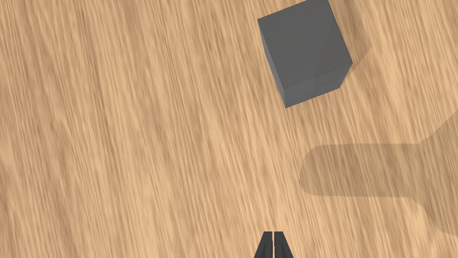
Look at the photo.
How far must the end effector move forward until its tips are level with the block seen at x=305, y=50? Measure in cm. Approx. 5.8 centimeters.
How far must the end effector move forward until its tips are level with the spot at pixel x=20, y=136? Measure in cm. Approx. 10.8 centimeters.
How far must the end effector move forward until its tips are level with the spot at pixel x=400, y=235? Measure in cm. Approx. 6.0 centimeters.
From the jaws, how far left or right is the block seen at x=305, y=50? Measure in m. Right by 0.019 meters.
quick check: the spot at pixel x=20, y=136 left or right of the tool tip Left.
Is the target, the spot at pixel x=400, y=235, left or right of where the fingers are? Right.
